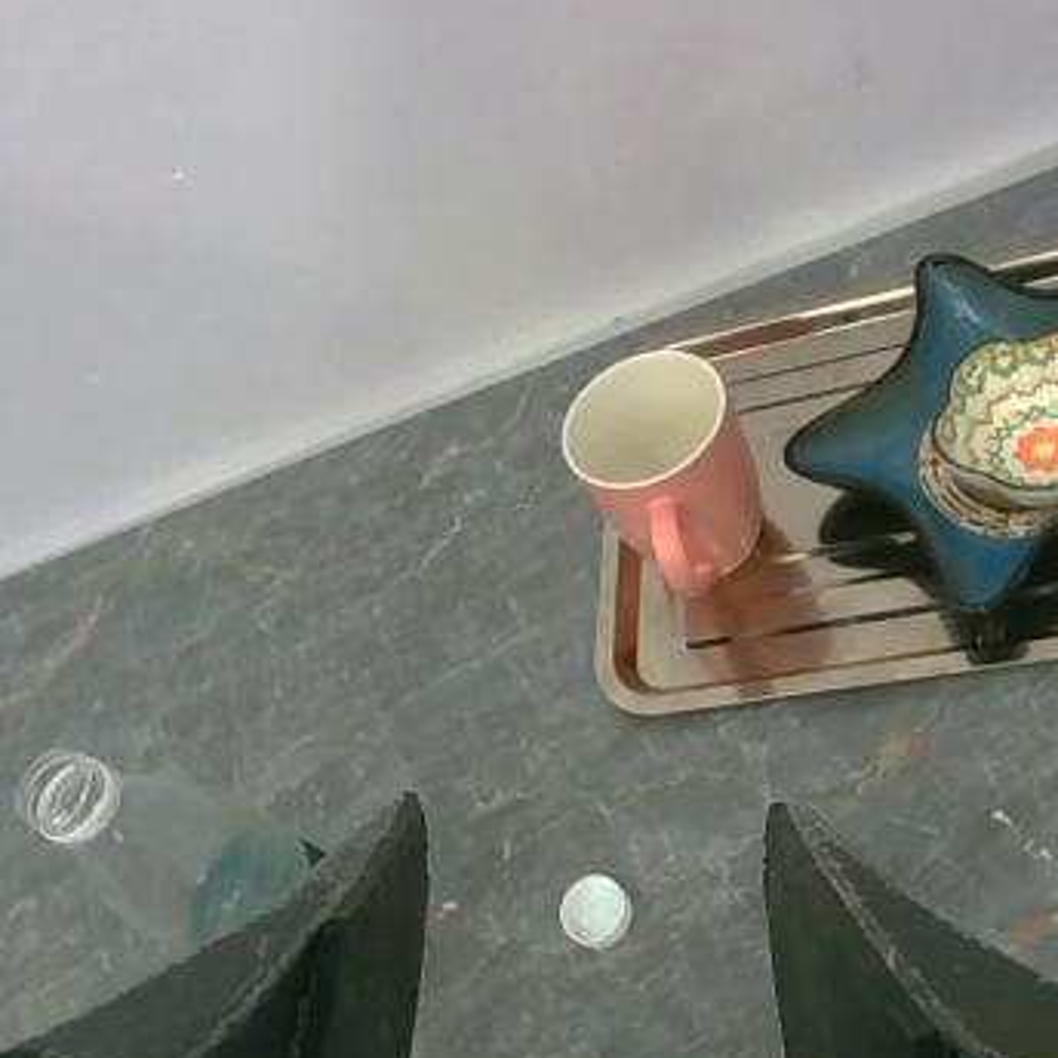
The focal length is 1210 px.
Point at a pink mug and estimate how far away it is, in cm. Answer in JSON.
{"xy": [653, 435], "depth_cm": 60.1}
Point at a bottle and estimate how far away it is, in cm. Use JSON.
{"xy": [179, 859], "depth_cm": 44.8}
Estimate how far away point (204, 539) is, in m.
0.818
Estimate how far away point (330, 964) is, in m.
0.096
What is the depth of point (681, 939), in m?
0.543
